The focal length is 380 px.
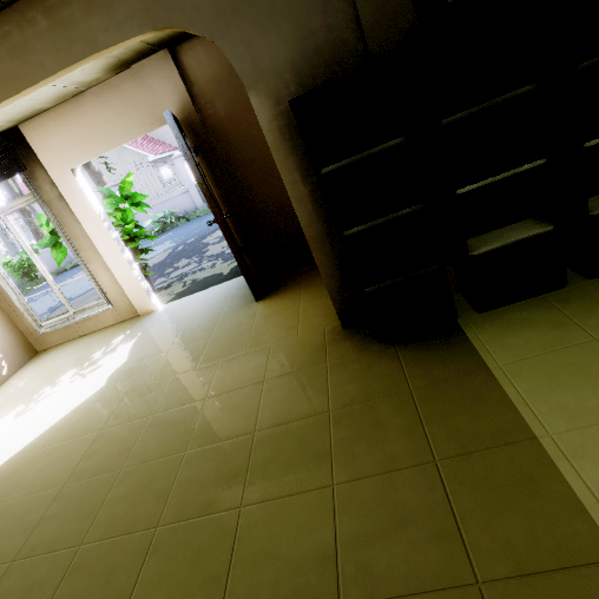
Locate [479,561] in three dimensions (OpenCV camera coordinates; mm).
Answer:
(641, 934, 1385)

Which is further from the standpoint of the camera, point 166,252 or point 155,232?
point 155,232

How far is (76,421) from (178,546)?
6.91 feet

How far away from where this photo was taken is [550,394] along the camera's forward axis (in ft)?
6.07

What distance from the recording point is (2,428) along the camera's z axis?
394 centimetres

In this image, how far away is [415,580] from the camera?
1410mm

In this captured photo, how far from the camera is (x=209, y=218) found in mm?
14048

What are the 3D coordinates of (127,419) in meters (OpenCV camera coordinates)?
(-1.42, 0.98, 3.15)

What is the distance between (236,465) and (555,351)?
1889 mm

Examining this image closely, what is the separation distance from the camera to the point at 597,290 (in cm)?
233

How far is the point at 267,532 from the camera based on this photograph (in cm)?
180

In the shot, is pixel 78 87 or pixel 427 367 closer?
pixel 427 367

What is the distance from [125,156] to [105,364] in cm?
2686

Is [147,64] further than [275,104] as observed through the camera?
Yes

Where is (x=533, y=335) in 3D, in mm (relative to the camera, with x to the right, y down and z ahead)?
(1363, 206, 2217)

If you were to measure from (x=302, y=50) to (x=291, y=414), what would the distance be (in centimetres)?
224

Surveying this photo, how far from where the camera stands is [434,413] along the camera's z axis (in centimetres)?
201

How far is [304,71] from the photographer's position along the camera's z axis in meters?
2.27

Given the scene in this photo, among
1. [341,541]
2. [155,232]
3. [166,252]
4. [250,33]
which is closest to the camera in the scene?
[341,541]

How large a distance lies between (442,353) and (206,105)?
3732mm

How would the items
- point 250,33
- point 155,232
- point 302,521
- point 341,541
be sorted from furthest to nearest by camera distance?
point 155,232 → point 250,33 → point 302,521 → point 341,541

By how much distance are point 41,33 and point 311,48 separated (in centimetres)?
164

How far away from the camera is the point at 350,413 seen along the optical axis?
2244 mm
